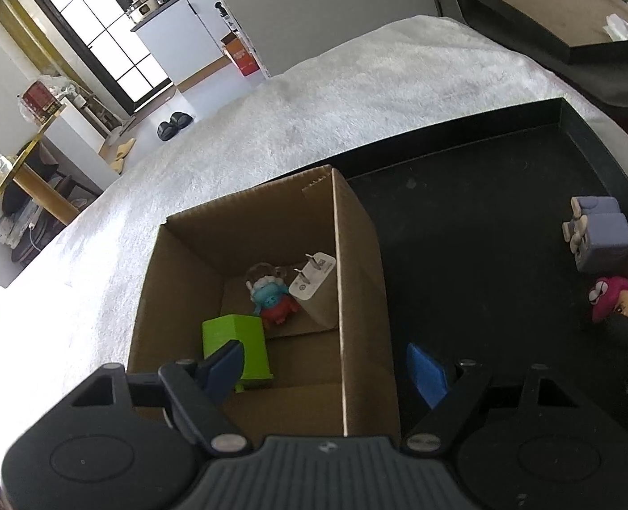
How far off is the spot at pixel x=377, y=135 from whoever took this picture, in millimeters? 359 millimeters
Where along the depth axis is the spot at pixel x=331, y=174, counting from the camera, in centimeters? 20.7 centimeters
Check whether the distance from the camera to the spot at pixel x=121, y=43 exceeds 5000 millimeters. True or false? False
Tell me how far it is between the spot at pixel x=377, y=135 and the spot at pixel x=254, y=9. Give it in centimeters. 120.0 centimeters
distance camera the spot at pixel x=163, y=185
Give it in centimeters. 53.1 centimeters
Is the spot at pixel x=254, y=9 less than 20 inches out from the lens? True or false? False
